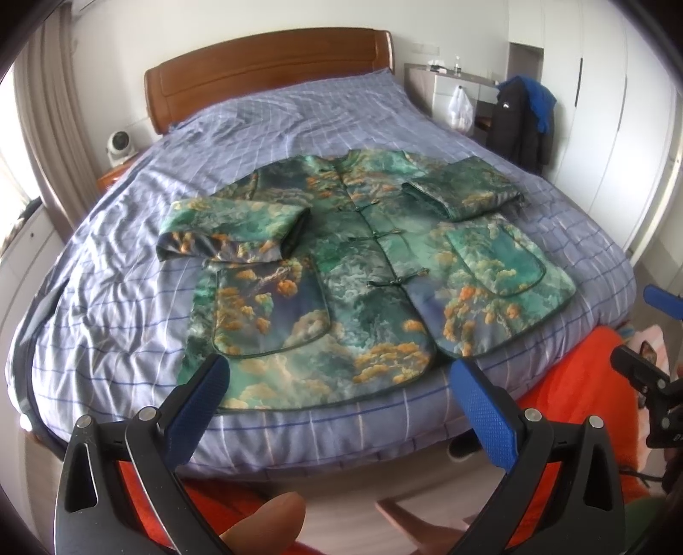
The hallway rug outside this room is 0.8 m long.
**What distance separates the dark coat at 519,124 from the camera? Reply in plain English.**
I'd estimate 1241 millimetres.

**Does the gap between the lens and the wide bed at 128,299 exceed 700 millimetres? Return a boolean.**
false

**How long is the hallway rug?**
The hallway rug is 0.8 m long.

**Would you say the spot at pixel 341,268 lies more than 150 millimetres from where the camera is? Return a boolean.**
true

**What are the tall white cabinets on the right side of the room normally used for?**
Storing clothes and belongings

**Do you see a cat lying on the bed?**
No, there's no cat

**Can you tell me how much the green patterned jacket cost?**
I can't tell the jacket's price from this photo.

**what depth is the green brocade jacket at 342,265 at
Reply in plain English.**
Around 342 millimetres.

